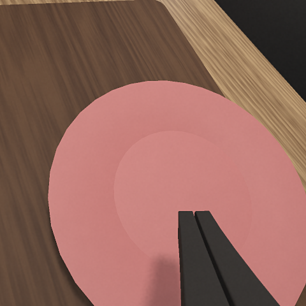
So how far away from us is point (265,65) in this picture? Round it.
29cm
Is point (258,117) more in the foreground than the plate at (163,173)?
nope
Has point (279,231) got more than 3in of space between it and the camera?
yep
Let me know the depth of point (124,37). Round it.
25cm
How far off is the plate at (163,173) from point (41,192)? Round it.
8cm
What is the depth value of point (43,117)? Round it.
19cm
